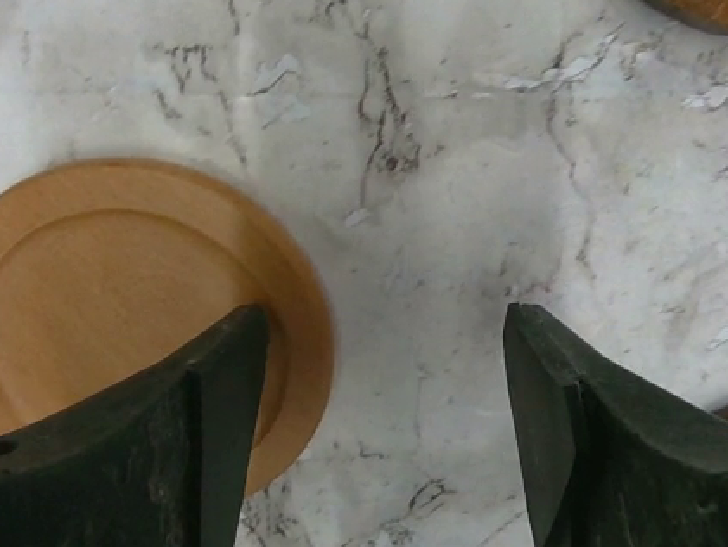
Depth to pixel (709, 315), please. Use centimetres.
15.7

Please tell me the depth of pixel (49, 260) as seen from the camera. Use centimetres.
15.6

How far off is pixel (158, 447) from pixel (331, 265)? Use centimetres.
7.7

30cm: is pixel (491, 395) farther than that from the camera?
No

